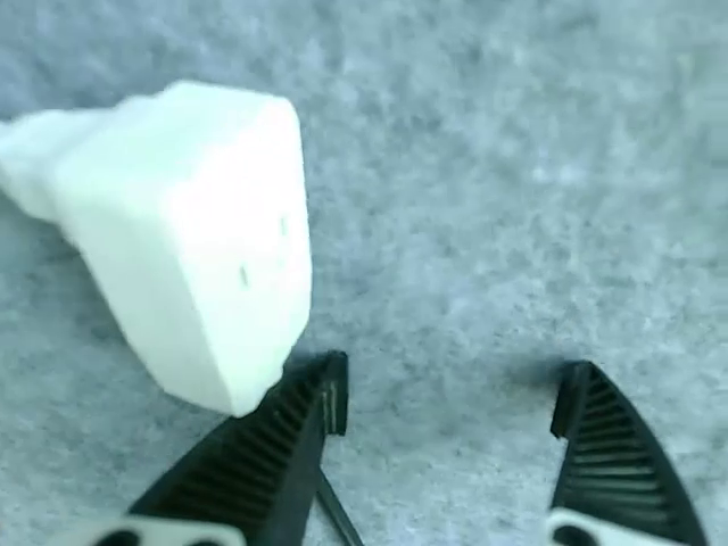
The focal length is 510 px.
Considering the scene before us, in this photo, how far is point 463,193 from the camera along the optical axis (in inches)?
3.92

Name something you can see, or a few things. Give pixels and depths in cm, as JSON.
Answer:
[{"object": "white outlet socket", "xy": [188, 239], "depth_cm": 6.9}]

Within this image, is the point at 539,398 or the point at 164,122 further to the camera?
the point at 539,398

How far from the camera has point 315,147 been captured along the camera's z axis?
0.096 metres

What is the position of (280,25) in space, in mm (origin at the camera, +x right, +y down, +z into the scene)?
(-16, -41, 86)

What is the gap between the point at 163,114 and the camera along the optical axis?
0.253 ft

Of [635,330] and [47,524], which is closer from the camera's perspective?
[635,330]

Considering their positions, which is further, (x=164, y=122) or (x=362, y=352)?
(x=362, y=352)

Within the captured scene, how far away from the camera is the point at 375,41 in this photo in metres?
0.087

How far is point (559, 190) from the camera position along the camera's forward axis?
9.9 cm

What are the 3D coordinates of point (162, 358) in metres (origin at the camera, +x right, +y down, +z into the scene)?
(-0.038, 0.015, 0.091)

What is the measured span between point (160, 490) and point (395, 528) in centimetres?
8.7

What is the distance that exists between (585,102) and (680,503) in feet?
0.220

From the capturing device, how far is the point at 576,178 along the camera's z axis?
0.319 feet

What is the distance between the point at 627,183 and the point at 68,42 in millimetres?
103

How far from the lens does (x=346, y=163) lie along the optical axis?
0.097 metres

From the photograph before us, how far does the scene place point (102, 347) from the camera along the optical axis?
12.3 cm
